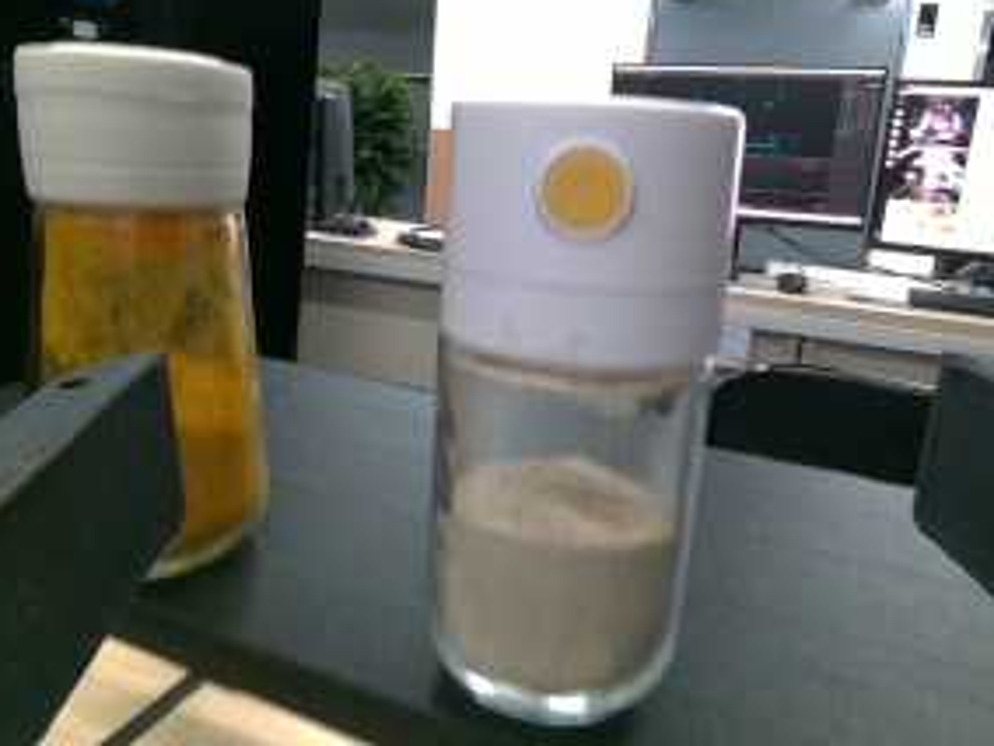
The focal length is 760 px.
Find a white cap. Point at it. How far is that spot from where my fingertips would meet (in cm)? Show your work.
Where the fingertips would meet: pixel (537, 383), depth ≈ 11.2 cm
White cap: pixel (138, 127), depth ≈ 19.8 cm
Forward = object depth - fingertip depth = 19.8 - 11.2 = 8.6 cm
Right of the fingertips ≈ -9.7 cm
Down from the fingertips ≈ -6.0 cm
Straight-line distance = sqrt(forward^2 + right^2 + down^2) = sqrt(8.6^2 + (-9.7)^2 + (-6.0)^2) = 14.3 cm
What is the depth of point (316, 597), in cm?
21.2
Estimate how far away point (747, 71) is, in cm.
171.0
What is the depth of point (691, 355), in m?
0.154
